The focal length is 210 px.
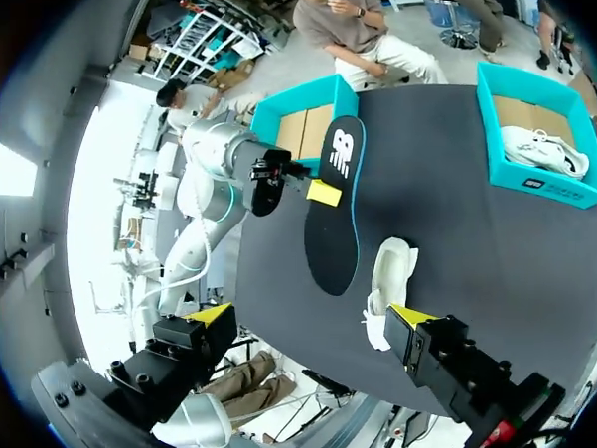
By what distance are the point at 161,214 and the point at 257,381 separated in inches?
76.19

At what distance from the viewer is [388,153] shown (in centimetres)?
52.8

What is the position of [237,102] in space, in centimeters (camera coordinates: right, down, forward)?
(-57.7, -112.7, 165.3)

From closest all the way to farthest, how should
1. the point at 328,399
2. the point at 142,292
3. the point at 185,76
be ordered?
the point at 142,292 < the point at 328,399 < the point at 185,76

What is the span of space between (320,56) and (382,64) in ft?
4.522

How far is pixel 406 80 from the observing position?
3.927ft

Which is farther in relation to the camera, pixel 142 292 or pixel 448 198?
pixel 142 292

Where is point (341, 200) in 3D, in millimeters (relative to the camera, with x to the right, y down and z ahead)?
(55, -31, 263)

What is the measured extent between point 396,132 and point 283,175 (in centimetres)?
42.9

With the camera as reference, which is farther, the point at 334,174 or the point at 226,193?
the point at 226,193

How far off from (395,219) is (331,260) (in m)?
0.294

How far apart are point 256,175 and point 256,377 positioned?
1.706 meters

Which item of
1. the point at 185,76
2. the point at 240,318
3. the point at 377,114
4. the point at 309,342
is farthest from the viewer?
the point at 185,76

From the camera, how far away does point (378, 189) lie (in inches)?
21.26

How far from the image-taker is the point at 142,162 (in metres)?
2.899

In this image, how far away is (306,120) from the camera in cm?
73.1

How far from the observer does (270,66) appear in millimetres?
2426

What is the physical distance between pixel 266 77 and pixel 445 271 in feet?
10.113

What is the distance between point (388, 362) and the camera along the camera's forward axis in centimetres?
44.6

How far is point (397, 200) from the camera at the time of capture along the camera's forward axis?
0.503 metres

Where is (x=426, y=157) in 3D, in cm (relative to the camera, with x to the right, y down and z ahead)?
(33.5, -18.1, 45.8)

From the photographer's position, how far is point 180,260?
0.467 meters
